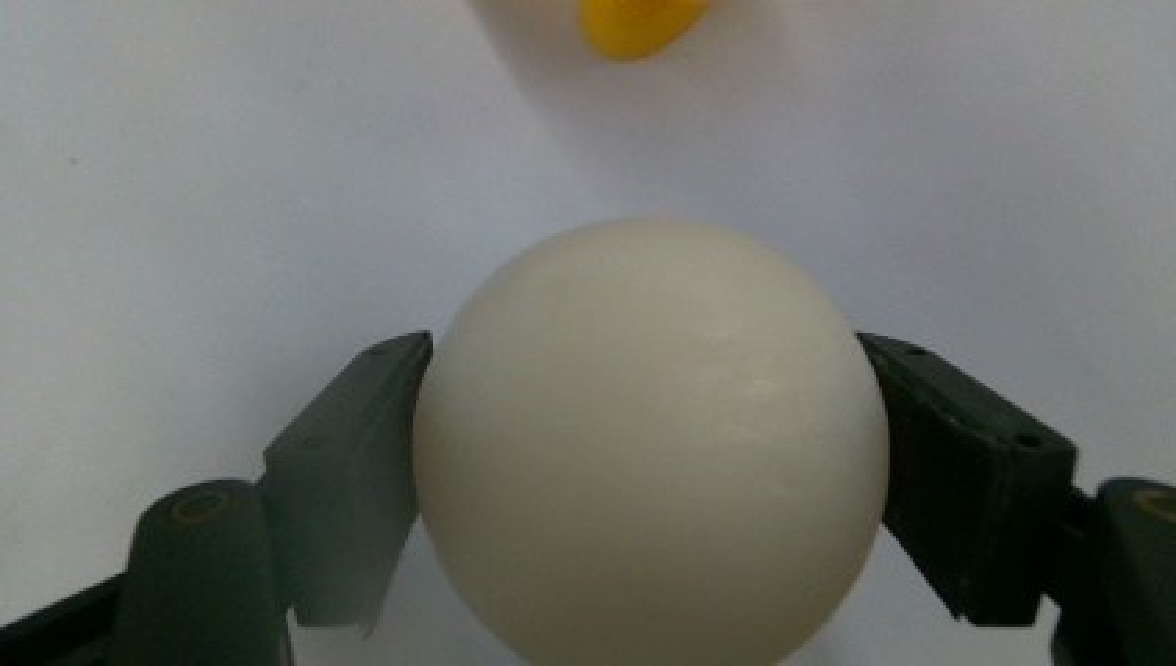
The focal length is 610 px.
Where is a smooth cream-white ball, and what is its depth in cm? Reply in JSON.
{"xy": [650, 450], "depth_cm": 7.1}
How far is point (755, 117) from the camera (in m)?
0.163
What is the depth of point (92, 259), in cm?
15.9
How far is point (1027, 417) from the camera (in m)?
0.070
